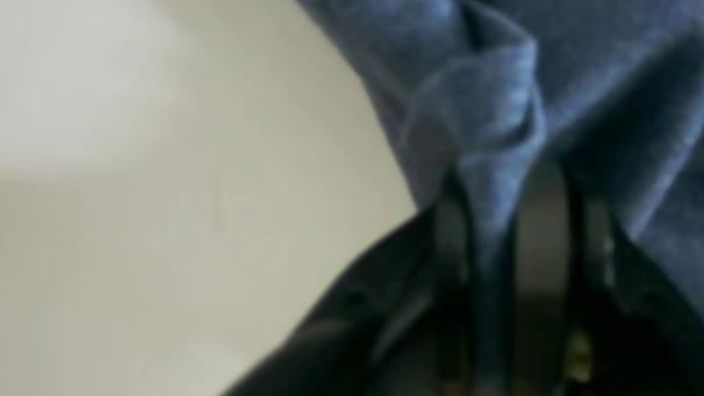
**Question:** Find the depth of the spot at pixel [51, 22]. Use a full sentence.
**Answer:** The range from the camera to the spot at pixel [51, 22] is 180 mm.

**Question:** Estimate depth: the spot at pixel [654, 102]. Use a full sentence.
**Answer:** From the lens, the spot at pixel [654, 102] is about 109 mm away.

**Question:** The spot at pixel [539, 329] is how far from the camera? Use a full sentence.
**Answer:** The distance from the camera to the spot at pixel [539, 329] is 87 mm.

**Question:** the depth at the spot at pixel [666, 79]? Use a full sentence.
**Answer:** In this image, the depth of the spot at pixel [666, 79] is roughly 108 mm.

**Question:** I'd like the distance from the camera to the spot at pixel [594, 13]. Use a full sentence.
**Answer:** The range from the camera to the spot at pixel [594, 13] is 107 mm.

